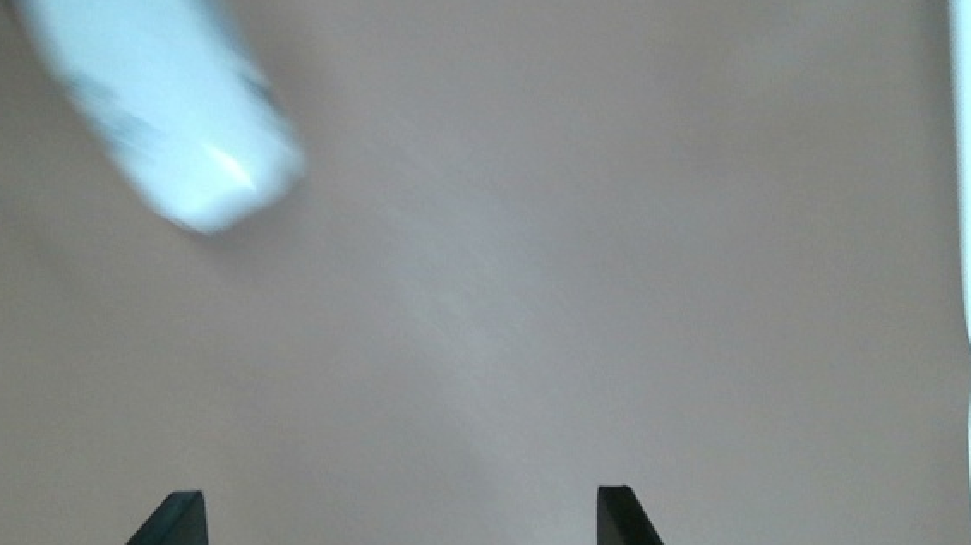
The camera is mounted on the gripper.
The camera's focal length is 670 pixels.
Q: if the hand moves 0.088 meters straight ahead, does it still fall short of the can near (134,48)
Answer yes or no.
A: yes
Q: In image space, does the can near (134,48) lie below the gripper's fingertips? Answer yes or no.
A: no
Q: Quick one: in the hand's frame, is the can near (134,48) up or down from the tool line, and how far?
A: 13.5 centimeters up
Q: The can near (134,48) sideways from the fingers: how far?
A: 12.3 centimeters to the left
